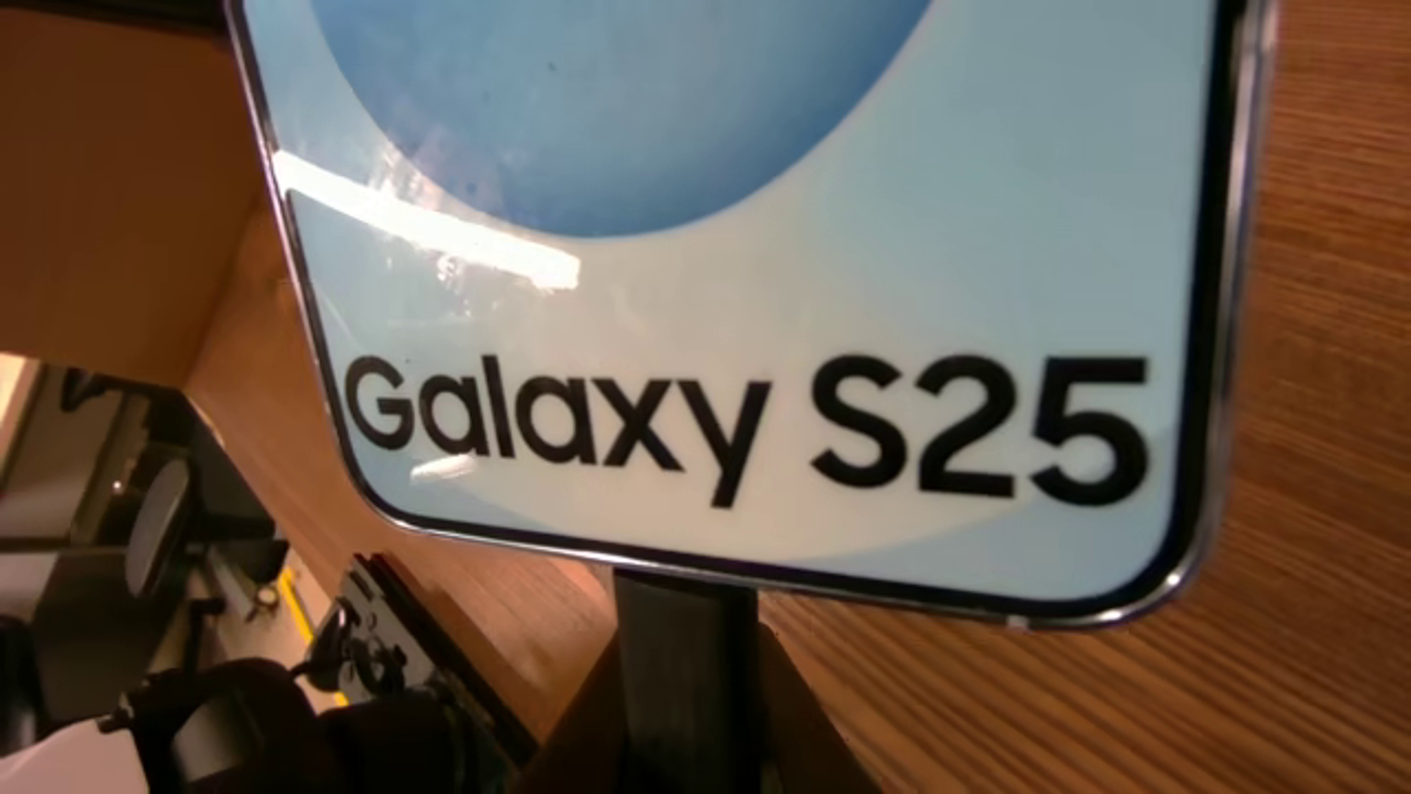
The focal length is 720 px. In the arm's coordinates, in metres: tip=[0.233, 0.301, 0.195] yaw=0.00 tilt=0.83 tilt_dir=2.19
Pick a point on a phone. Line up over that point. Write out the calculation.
Phone: pixel (766, 267)
Spot straight below the gripper: (1000, 592)
Offset right in the image: about 0.032 m (measured parallel to the ground, though from here the point appears left of the landing spot)
Offset up in the image: about 0.034 m
Image right, in the arm's axes = (cos(yaw), sin(yaw)) = (cos(0.00), sin(0.00)) = (1.000, 0.000)
Image up, in the arm's axes = (-sin(yaw), cos(yaw)) = (0.000, 1.000)
Move = offset right * image right + offset up * image up = 0.032 * (1.000, 0.000) + 0.034 * (0.000, 1.000) = (0.032, 0.034) m
Goal = tip + move = (0.233, 0.301) + (0.032, 0.034) = (0.265, 0.335) m
Length of the move = sqrt(0.032^2 + 0.034^2) = 0.047 m
Lined up before the move (within 0.02 m)? 0.047 >= 0.02, so no
